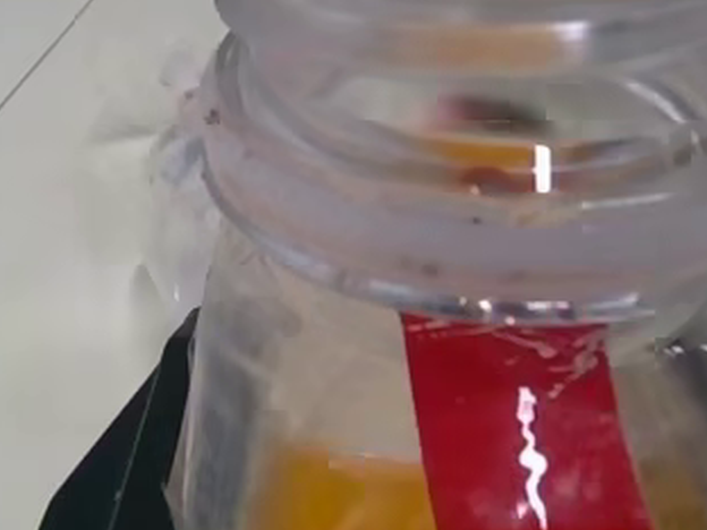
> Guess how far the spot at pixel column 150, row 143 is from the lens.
Seen from the camera, the spot at pixel column 150, row 143 lies at a depth of 0.370 m.
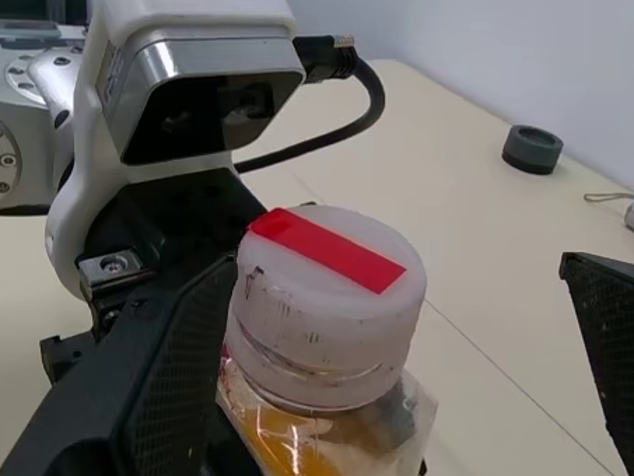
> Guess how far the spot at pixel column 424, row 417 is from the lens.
Seen from the camera, the spot at pixel column 424, row 417 lies at a depth of 0.134 m.
